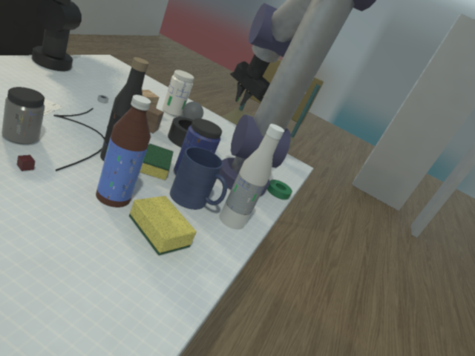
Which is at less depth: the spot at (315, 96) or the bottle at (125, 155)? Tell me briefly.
The bottle at (125, 155) is closer.

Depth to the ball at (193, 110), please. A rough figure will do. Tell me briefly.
The depth is 45 inches.

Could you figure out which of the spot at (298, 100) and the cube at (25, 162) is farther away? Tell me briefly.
The more distant is the spot at (298, 100).

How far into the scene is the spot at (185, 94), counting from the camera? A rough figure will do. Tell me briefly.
About 45 inches.

